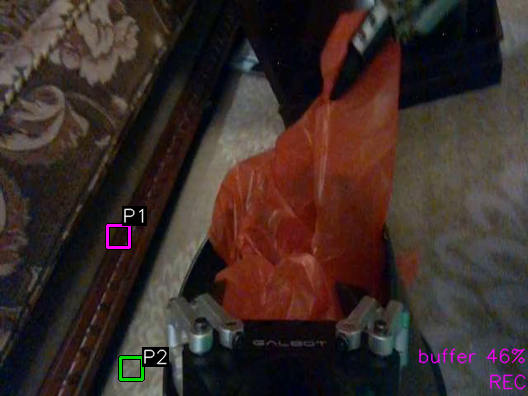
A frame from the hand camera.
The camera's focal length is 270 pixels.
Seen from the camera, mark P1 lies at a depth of 67.3 centimeters.
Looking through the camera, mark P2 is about 66.4 centimeters away.
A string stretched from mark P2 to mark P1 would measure 24.9 centimeters.
